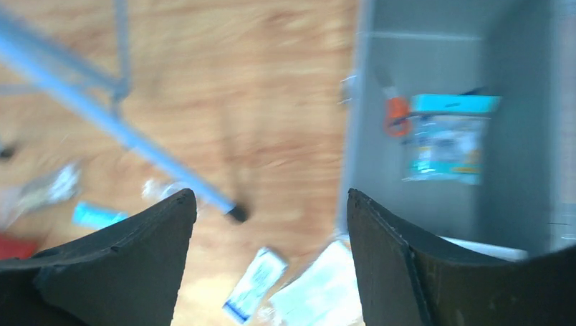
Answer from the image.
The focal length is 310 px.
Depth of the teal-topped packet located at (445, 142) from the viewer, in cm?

About 34.1 cm from the camera.

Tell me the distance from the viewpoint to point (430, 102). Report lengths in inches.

Its depth is about 13.0 in.

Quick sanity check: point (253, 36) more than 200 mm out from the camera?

yes

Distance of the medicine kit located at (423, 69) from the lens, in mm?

The depth is 368 mm.

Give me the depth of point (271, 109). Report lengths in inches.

Roughly 15.3 in.

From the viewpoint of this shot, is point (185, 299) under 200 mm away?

no

